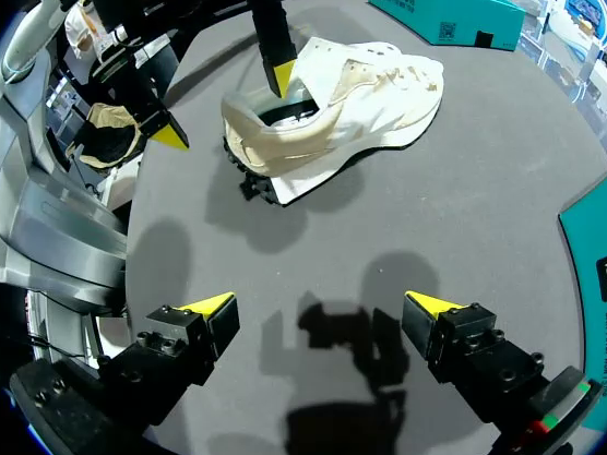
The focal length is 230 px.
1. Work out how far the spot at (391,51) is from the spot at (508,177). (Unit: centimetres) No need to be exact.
About 21 cm
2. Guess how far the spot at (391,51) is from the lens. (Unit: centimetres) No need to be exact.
About 18 cm
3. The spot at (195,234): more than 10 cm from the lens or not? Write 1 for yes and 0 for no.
1
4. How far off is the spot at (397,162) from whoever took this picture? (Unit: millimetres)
About 238 mm
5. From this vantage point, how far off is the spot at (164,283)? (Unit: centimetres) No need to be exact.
About 26 cm
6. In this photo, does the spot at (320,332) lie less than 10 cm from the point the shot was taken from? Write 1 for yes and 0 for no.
0
